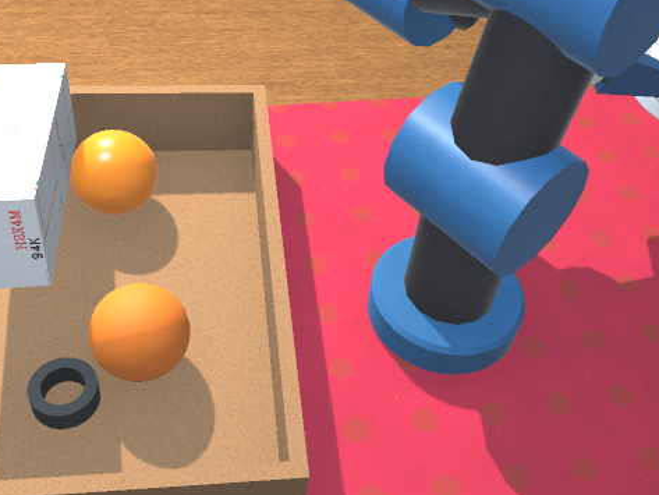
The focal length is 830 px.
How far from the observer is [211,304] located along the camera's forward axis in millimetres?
700

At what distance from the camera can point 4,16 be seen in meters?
2.092

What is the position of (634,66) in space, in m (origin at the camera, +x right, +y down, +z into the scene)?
(0.249, -0.148, 0.682)

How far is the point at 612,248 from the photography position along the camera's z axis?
0.791m

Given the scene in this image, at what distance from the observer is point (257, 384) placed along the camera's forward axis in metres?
0.653

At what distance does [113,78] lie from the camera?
6.443 feet

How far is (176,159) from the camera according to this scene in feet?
2.669

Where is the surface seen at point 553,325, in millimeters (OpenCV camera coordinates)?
(193, 67, 723)

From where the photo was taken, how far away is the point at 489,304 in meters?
0.672

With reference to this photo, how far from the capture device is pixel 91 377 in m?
0.622

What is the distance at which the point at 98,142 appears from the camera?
2.326 ft
